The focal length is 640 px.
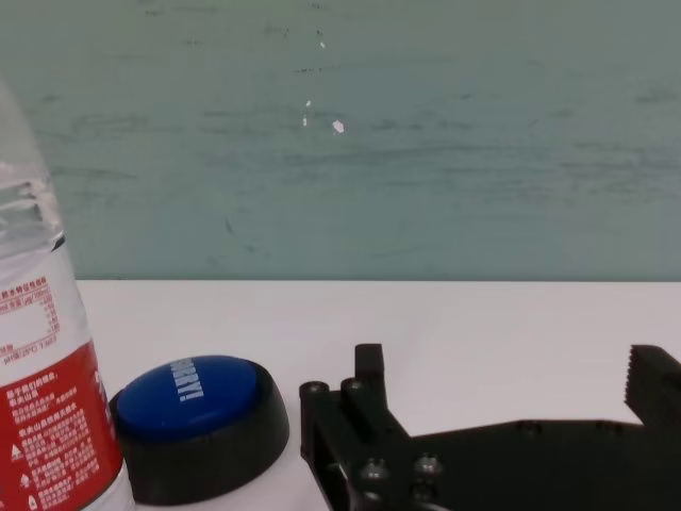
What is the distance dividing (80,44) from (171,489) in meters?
0.389

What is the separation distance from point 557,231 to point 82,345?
34.6 cm

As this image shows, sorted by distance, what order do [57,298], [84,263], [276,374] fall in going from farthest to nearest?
[84,263] → [276,374] → [57,298]

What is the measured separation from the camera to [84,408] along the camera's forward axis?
22.3cm

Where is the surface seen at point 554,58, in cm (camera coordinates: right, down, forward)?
(13.5, -13.6, 42.7)

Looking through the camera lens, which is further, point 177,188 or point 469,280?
point 177,188

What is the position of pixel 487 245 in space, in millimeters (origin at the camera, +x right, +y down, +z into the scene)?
(103, -14, 484)

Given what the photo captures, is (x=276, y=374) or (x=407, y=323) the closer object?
(x=276, y=374)

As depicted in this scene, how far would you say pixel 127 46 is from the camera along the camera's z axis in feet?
1.665

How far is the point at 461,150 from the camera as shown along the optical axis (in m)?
0.465

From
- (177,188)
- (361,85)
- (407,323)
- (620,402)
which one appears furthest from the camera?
(177,188)

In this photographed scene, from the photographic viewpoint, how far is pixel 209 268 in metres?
0.559

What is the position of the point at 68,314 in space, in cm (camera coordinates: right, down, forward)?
(-9.4, 1.7, 21.7)

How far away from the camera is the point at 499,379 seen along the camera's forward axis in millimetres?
352

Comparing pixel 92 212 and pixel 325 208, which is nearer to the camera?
pixel 325 208

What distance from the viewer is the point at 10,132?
0.206 meters

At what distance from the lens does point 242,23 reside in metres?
0.476

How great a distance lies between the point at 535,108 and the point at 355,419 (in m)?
0.362

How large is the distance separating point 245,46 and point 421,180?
0.165 metres

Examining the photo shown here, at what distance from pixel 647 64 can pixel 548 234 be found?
0.419 ft

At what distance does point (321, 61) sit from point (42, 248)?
1.013ft

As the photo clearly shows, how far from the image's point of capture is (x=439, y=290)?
482 mm

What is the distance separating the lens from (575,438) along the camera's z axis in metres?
0.113
